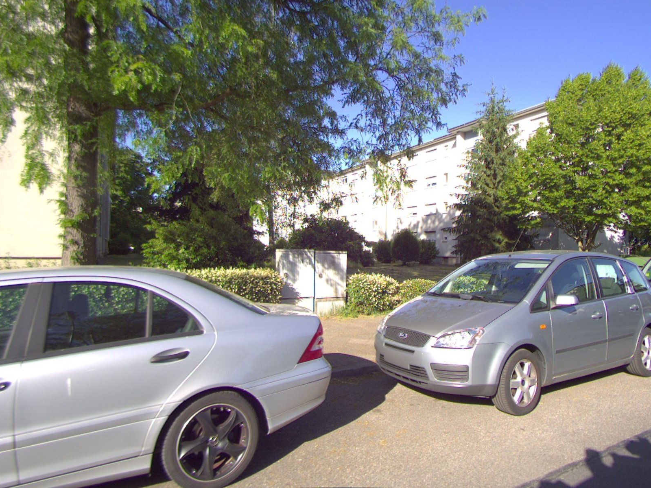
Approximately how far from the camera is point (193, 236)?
16000 mm

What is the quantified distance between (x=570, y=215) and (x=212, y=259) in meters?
17.6

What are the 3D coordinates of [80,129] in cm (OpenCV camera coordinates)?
(-488, -219, 827)

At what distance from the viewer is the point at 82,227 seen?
9940mm

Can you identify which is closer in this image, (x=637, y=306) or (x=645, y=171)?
(x=637, y=306)

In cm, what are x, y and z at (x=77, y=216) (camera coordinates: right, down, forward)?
(-584, -62, 981)

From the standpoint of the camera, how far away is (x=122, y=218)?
81174mm

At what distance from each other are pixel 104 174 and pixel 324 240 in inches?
650

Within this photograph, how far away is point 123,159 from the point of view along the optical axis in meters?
16.6

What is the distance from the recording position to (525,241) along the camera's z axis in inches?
1017

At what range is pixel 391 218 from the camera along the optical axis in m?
45.8

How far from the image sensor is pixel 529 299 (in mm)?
4176

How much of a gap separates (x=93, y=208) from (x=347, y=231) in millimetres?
20594

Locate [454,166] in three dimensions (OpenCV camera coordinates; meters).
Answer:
(11.67, -6.72, 35.63)

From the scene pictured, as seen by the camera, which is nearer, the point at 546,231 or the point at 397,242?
the point at 546,231

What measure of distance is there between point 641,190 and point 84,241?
20.8m

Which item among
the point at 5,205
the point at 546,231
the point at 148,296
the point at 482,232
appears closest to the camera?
the point at 148,296

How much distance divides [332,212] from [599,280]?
6.63 metres

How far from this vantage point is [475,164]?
26.9 meters

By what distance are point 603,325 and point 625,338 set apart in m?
0.39

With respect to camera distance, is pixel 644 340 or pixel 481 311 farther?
pixel 644 340

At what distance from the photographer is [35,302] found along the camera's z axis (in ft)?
7.92

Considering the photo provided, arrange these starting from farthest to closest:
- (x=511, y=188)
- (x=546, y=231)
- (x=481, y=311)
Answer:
1. (x=546, y=231)
2. (x=511, y=188)
3. (x=481, y=311)
